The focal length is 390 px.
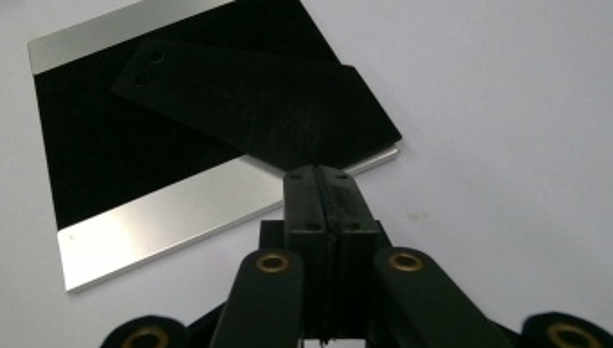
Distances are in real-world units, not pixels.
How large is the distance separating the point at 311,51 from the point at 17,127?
163 mm

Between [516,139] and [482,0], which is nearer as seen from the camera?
[516,139]

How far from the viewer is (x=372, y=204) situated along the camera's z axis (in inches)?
7.05

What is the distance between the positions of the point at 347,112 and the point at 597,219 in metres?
0.117

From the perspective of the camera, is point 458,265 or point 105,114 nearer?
point 458,265

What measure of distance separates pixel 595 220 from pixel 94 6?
292 mm

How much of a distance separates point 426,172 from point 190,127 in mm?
114

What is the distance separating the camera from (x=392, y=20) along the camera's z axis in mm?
225

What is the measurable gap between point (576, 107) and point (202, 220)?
0.188 m

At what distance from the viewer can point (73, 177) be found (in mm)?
181

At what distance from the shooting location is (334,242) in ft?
0.249

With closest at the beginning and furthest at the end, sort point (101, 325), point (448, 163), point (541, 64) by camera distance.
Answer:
point (101, 325)
point (448, 163)
point (541, 64)

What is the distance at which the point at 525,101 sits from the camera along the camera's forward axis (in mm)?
201

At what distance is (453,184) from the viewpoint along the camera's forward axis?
0.598ft

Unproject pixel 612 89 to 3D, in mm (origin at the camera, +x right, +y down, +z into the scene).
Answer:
(152, -42, 203)

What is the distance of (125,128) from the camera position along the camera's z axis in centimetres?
19.1

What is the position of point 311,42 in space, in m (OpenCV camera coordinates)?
(0.002, -0.073, 0.216)

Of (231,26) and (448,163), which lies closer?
(448,163)

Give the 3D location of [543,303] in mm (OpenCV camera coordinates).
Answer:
(93, 51, 160)

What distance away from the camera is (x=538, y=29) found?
0.723 feet

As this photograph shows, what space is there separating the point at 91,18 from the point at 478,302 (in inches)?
10.20

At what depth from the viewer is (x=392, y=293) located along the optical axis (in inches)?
2.50

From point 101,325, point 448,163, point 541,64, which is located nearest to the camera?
point 101,325
